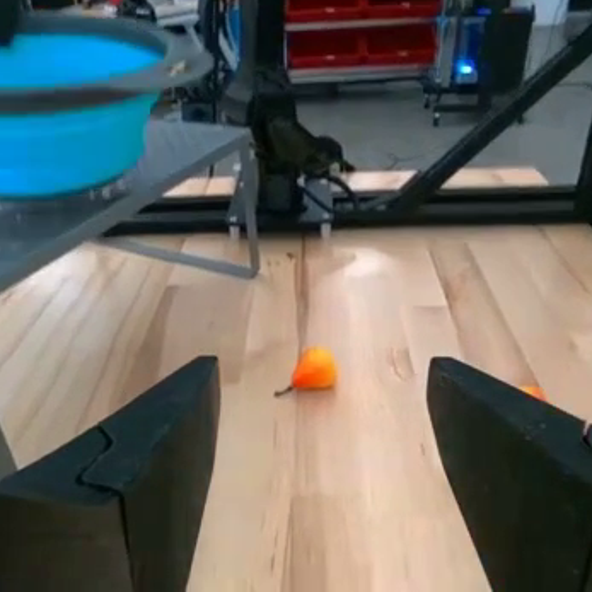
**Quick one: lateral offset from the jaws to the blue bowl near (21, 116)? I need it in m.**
0.145 m left

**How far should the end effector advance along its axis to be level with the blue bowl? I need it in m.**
0.205 m

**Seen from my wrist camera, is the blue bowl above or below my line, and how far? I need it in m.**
0.043 m up

